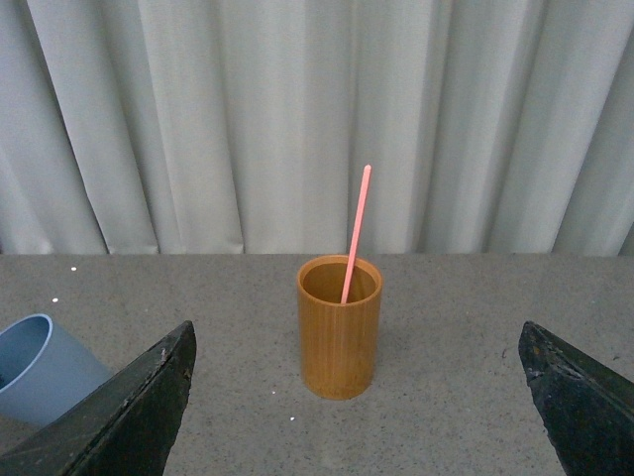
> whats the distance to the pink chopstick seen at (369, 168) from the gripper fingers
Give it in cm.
31.2 centimeters.
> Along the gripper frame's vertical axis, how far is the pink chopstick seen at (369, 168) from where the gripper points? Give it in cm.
Down: 6.3 centimeters.
